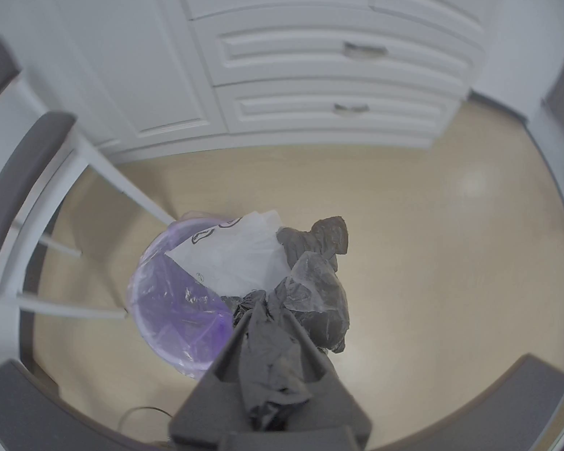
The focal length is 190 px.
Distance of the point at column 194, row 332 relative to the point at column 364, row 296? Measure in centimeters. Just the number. 40.6
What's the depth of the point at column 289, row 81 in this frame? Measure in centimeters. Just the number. 42.0
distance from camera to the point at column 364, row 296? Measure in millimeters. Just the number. 462
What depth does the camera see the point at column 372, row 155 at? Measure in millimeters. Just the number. 628
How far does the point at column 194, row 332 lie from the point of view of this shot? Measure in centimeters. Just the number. 26.2
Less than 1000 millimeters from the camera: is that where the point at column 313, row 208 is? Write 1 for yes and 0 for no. 1
